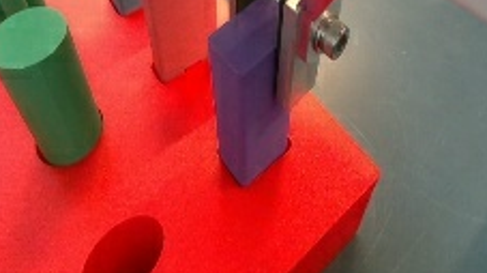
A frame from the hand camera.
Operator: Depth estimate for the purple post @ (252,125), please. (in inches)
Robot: 5.6 in
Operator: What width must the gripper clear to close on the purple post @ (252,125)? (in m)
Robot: 0.024 m
